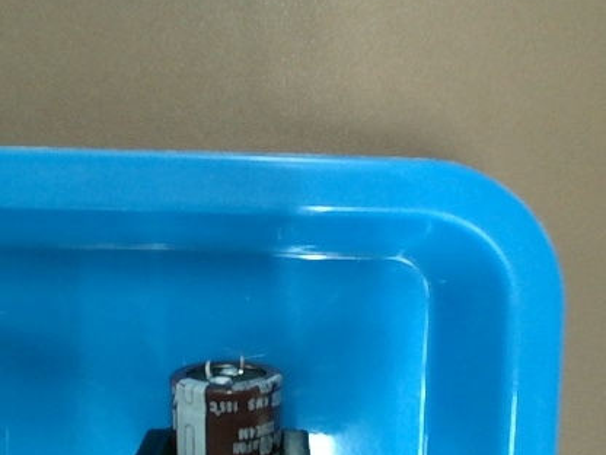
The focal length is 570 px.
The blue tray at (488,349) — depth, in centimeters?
Relative to the camera, the blue tray at (488,349) sits at a depth of 14.9 centimeters.
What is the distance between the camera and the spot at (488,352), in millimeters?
Along the camera's viewing axis, the spot at (488,352) is 149 millimeters out.
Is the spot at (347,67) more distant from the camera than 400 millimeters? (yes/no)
No
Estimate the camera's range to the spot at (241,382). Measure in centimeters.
Measured from the camera, the spot at (241,382) is 13.3 centimeters away.
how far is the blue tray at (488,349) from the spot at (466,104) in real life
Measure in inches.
The direct distance between the spot at (466,104) and the blue tray at (488,349) works out to 2.9 inches.
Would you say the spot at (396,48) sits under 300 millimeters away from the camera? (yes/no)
Yes
